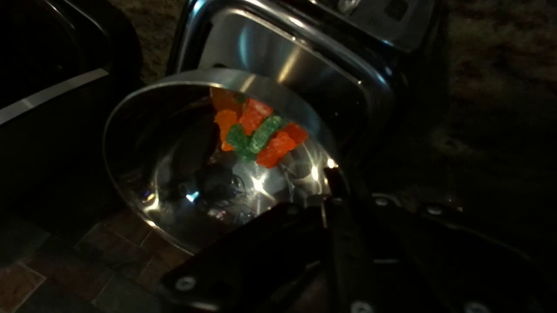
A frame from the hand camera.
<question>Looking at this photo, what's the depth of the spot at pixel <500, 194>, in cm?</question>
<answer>39.7</answer>
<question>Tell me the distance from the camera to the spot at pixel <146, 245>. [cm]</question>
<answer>50.7</answer>
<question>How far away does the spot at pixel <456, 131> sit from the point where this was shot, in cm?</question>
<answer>36.3</answer>
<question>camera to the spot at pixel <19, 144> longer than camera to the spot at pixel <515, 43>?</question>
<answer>Yep</answer>
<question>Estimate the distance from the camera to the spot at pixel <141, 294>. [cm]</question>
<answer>46.7</answer>
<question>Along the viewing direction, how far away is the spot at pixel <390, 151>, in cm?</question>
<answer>40.9</answer>
